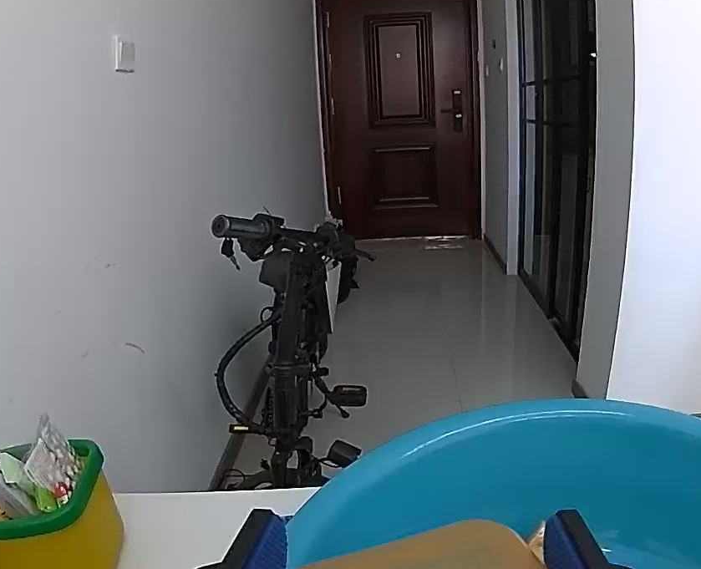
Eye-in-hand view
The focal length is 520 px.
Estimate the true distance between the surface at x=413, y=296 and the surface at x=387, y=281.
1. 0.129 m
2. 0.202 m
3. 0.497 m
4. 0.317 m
4
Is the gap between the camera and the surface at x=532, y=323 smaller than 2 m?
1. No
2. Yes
1
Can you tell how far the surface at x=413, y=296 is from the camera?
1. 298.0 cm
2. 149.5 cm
1
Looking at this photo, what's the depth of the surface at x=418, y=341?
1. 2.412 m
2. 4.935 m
1
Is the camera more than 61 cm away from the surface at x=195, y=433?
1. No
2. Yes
2
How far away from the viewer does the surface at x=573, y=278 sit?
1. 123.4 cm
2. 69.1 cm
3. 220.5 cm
3
